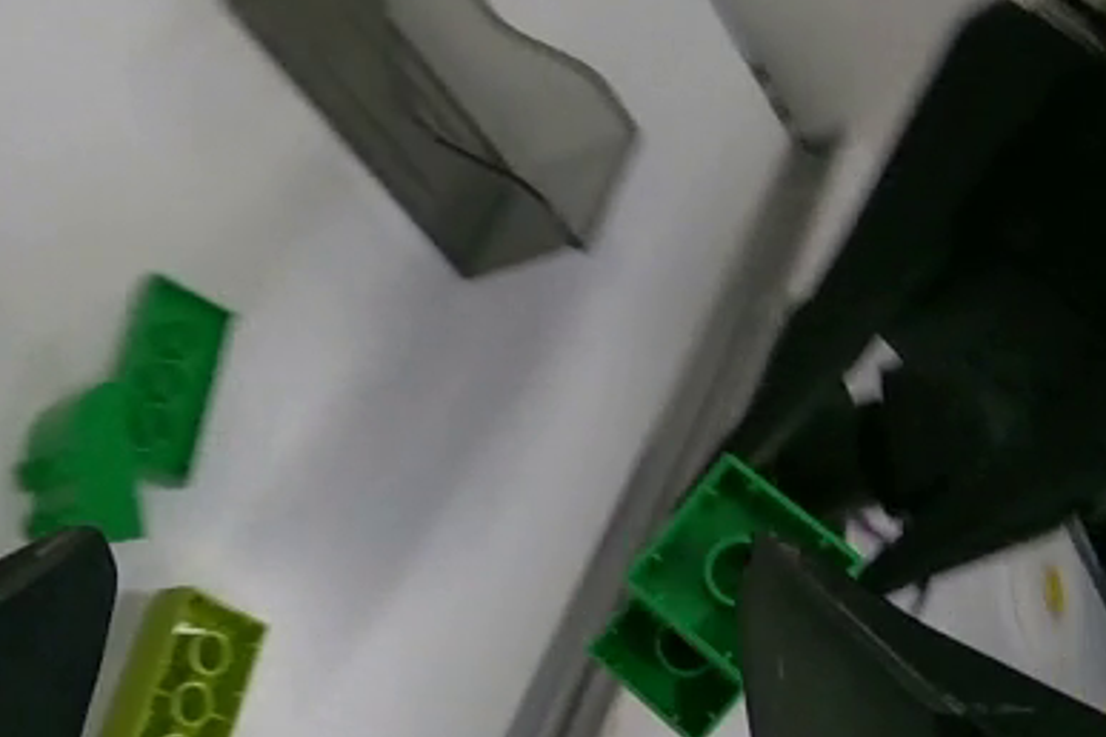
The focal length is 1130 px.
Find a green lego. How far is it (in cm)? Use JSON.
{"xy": [170, 727], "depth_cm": 33.0}
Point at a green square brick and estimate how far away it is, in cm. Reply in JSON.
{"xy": [690, 572], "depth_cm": 21.3}
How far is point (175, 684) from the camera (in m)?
0.334
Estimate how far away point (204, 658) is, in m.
0.346
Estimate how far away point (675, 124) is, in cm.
63.1
